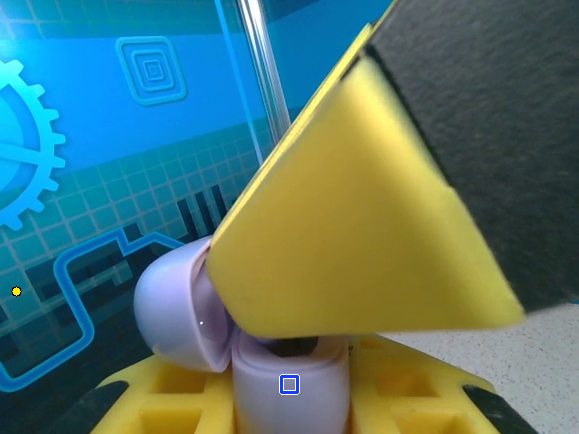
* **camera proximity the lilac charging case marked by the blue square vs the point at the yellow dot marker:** the lilac charging case marked by the blue square
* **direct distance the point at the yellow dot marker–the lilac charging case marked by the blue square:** 57.1 cm
